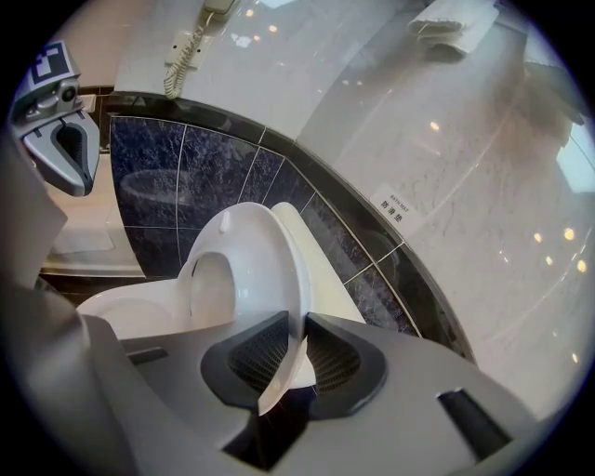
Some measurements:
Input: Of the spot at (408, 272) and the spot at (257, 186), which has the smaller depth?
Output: the spot at (408, 272)
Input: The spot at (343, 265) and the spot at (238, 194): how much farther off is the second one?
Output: 8.4 inches
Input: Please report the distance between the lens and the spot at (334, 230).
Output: 12.4 inches
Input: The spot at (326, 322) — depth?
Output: 3.4 inches
